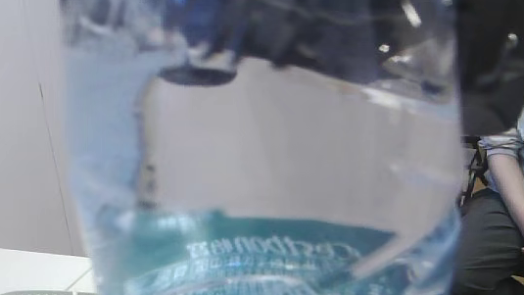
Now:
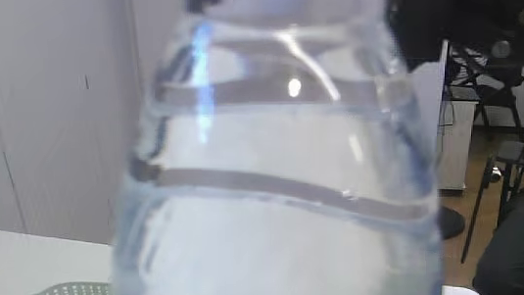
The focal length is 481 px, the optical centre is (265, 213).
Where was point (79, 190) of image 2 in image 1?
[32, 199]
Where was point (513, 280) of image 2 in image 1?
[468, 281]
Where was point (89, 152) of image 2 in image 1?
[42, 159]
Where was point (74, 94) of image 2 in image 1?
[26, 100]
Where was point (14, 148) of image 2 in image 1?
out of view
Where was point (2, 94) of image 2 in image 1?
out of view
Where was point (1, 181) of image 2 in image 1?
out of view
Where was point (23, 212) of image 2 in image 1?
out of view
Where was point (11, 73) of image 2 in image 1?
out of view
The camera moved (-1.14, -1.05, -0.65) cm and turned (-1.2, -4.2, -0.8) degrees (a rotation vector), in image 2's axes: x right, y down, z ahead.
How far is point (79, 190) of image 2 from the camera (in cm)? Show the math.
Same point in image 1: (32, 199)
Lens distortion: small
Corrected for the turn = (32, 199) rotated by (1.2, 4.2, 0.8) degrees = (74, 187)
Parallax in x = 74 − 79 = -5 px, too small to triangulate
Depth ≈ 155.3 cm
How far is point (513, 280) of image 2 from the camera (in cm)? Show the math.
Same point in image 1: (468, 281)
Lens distortion: small
Corrected for the turn = (468, 281) rotated by (1.2, 4.2, 0.8) degrees = (509, 276)
Parallax in x = 509 − 513 = -4 px, too small to triangulate
Depth ≈ 121.5 cm
